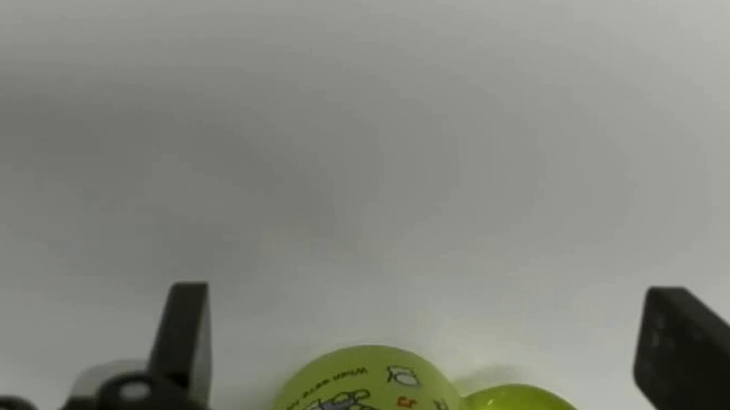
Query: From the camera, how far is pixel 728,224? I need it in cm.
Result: 32.4 centimeters
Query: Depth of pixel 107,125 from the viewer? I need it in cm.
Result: 27.1 centimeters
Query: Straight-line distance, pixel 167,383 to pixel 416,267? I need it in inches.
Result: 7.8 inches
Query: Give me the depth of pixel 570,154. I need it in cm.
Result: 30.3 centimeters
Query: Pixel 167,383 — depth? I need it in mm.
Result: 117 millimeters
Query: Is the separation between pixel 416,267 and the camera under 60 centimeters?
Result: yes
